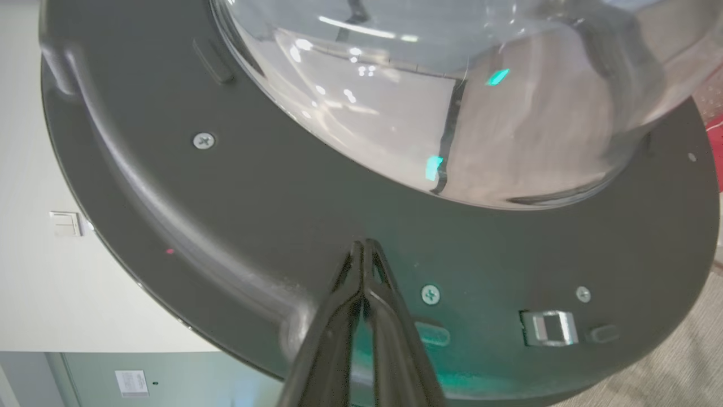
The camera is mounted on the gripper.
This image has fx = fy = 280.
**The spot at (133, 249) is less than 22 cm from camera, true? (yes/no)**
yes

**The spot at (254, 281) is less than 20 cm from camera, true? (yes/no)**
yes

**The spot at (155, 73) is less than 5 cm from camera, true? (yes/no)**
no

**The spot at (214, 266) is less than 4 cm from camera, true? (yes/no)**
no

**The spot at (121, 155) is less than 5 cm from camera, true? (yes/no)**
no

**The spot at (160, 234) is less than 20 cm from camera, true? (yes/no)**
yes

